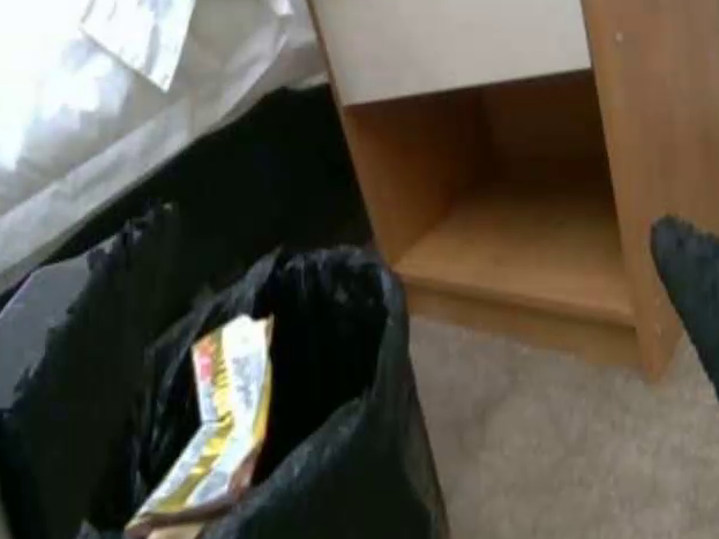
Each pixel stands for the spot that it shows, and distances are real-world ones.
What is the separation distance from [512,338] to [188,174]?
0.471 meters

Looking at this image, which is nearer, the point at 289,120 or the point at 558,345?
the point at 558,345

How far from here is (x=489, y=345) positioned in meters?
0.774

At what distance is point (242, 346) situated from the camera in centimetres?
45.3

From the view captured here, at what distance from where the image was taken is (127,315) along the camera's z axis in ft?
0.339

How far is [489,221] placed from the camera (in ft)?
2.845

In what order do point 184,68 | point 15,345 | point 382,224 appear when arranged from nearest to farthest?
point 15,345
point 184,68
point 382,224

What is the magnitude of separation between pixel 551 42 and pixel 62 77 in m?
0.510

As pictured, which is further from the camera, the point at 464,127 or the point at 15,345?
the point at 464,127

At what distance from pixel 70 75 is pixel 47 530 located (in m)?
0.620

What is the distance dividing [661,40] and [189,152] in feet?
1.926

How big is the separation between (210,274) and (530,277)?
0.439 m

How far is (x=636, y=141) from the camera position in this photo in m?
0.553

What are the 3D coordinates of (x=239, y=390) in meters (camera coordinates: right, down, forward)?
(-0.090, 0.067, 0.427)

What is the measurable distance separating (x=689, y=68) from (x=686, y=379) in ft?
0.873

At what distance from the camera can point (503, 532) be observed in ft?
1.858

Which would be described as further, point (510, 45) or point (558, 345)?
point (558, 345)

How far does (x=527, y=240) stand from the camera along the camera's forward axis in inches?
30.71

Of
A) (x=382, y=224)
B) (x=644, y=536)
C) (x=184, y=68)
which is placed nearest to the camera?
(x=644, y=536)

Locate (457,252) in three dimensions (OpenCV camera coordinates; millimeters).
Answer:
(146, -20, 839)

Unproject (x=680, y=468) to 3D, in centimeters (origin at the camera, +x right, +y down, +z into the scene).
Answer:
(30.4, 14.1, 53.6)

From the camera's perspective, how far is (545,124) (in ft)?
3.057

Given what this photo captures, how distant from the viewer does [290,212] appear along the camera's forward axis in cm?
88.8
